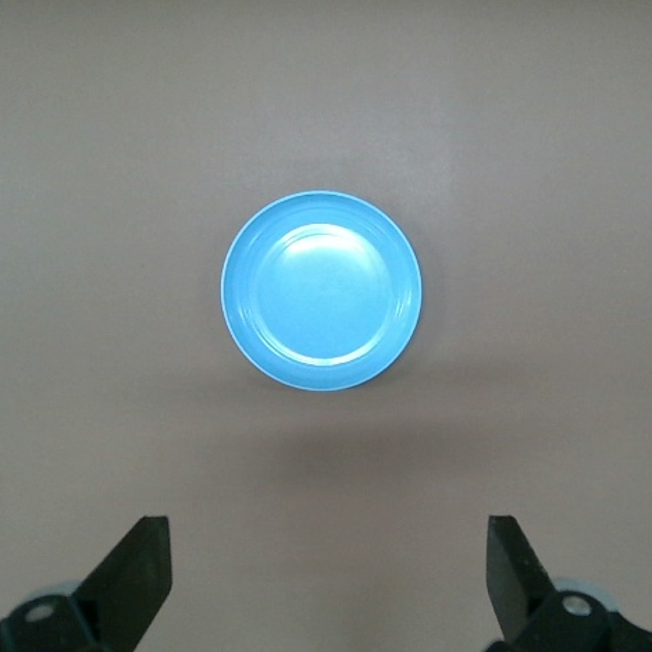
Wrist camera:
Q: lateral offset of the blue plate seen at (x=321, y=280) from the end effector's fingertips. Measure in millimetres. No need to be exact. My estimate is 33 millimetres to the left.
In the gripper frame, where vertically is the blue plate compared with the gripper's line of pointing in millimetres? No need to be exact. Should be 73 millimetres up.
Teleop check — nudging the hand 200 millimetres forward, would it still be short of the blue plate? Yes.
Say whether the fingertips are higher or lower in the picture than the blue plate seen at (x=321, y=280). In the picture, the fingertips appear lower than the blue plate seen at (x=321, y=280).
